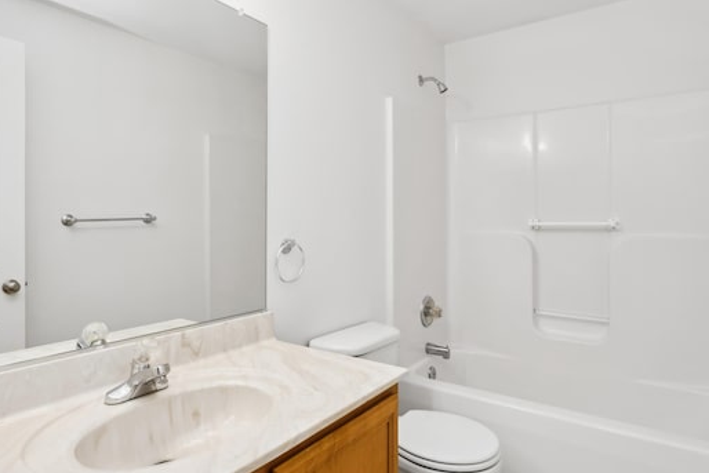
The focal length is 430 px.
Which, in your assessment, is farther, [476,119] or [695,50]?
[476,119]

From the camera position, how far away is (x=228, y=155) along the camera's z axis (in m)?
1.42

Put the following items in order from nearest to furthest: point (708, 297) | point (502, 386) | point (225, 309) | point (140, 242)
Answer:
point (140, 242)
point (225, 309)
point (708, 297)
point (502, 386)

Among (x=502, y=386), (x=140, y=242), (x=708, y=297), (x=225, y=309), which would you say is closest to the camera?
(x=140, y=242)

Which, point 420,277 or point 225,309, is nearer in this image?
point 225,309

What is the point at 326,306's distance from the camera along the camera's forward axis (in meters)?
1.84

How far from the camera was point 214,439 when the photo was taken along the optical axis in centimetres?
107

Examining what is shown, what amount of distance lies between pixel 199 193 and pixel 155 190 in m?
0.15

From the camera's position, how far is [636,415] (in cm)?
222

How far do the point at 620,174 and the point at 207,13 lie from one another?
2.18 meters

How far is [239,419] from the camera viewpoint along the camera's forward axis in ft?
3.57

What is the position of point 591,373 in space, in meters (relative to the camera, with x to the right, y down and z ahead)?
(1.29, 0.74, 2.39)

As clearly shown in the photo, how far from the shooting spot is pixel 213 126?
1.36 m

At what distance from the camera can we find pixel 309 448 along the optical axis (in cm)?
88

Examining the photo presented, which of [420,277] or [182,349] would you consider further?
[420,277]

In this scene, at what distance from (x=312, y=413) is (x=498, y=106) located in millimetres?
2346

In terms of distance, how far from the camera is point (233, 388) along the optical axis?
111 centimetres

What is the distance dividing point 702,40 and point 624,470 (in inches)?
80.2

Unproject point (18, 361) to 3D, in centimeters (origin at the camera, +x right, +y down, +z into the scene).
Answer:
(-74, 28, 93)

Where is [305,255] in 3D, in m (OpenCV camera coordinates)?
(-0.20, 0.08, 1.73)

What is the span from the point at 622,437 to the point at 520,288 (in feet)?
3.60

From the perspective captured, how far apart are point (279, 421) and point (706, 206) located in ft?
7.65

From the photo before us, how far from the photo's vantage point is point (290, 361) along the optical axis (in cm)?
126
